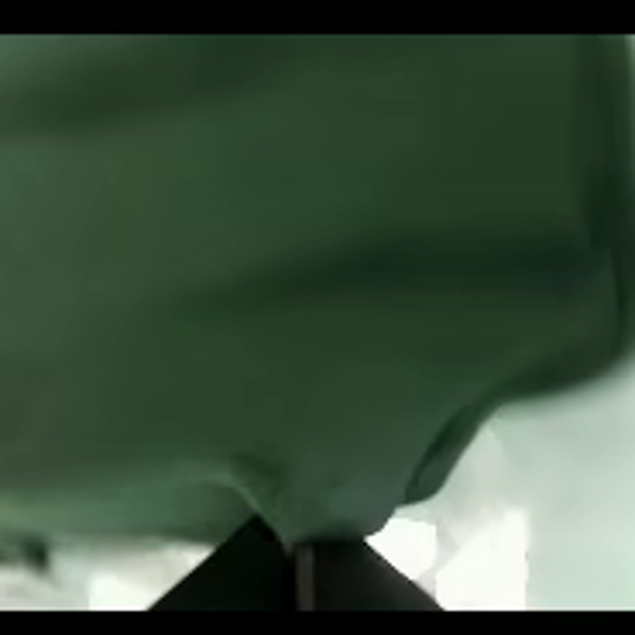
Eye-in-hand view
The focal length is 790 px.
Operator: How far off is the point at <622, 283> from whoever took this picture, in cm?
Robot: 20.8 cm
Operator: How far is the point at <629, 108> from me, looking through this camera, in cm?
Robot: 19.2 cm
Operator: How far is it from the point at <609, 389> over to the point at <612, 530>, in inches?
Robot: 1.8 in
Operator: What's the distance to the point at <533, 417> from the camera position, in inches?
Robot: 9.4 in
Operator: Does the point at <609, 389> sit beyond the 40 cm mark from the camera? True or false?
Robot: False
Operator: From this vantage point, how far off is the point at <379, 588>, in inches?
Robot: 5.4 in
